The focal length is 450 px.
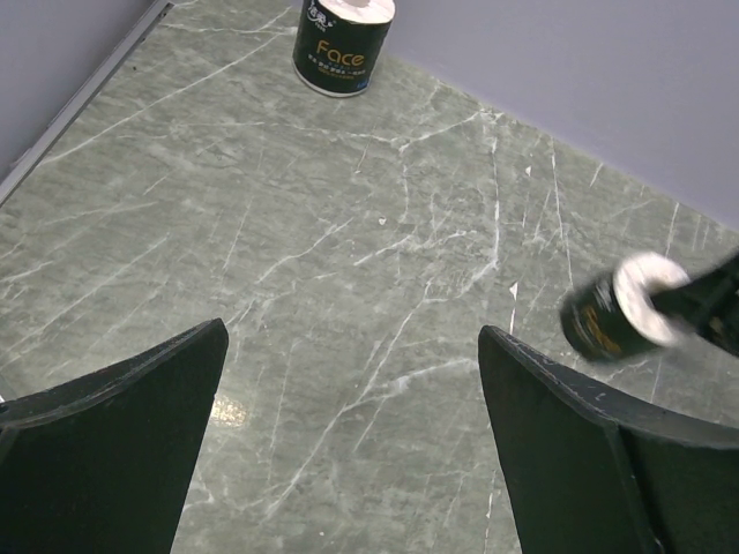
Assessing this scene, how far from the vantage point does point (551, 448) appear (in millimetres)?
89

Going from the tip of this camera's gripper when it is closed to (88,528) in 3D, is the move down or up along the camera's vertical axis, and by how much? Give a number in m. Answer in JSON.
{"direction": "down", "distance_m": 0.027}

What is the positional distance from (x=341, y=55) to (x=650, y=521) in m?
0.536

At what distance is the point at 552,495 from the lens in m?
0.088

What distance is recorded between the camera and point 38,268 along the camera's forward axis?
1.237 feet

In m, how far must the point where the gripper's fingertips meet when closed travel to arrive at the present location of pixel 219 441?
0.274

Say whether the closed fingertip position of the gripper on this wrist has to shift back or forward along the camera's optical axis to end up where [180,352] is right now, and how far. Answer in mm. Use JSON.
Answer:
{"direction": "back", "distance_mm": 33}

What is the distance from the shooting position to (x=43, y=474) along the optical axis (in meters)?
0.069

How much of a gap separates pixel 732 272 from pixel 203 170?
1.664 ft

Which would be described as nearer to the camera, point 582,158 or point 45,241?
point 45,241

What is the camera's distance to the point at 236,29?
0.557m

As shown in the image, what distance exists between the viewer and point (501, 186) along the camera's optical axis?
0.598m

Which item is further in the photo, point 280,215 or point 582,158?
point 582,158

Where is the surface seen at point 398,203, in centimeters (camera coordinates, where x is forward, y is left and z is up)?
(52.9, -3.6, 8.9)

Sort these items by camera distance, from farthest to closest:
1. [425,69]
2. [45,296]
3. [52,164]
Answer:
[425,69]
[52,164]
[45,296]

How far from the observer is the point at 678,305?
43.1 cm

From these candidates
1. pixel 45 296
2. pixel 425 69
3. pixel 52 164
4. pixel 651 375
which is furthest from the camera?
pixel 425 69

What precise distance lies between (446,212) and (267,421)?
31.6 cm

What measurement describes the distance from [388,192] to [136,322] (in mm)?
301

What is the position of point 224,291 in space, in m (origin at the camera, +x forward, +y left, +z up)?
(0.421, 0.134, -0.011)

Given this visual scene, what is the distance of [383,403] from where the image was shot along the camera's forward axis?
1.402 ft

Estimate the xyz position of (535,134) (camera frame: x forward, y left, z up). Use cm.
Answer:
(66.5, -24.7, 21.5)

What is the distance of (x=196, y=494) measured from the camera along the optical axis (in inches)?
13.77

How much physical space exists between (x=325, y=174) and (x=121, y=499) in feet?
1.481

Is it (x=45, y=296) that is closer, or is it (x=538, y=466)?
(x=538, y=466)

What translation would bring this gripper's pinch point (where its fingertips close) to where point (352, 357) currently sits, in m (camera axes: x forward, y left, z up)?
(0.287, 0.009, -0.057)

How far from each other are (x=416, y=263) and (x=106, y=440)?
434 millimetres
